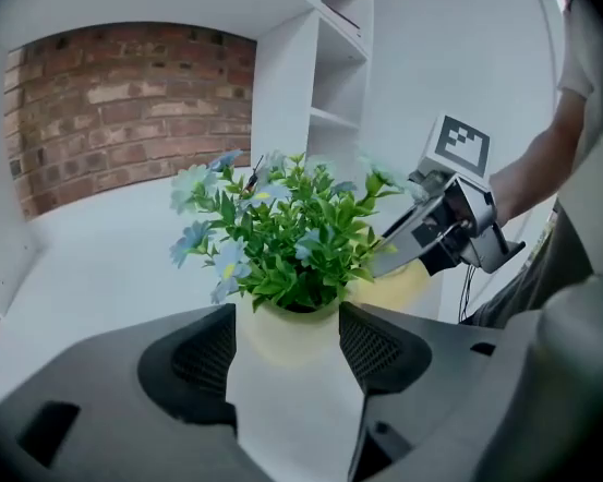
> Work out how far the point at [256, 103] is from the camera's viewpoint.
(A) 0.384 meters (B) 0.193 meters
A
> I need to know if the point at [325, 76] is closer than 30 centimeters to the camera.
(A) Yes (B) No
B
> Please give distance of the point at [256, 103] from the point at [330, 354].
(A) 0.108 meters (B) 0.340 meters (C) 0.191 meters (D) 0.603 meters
D
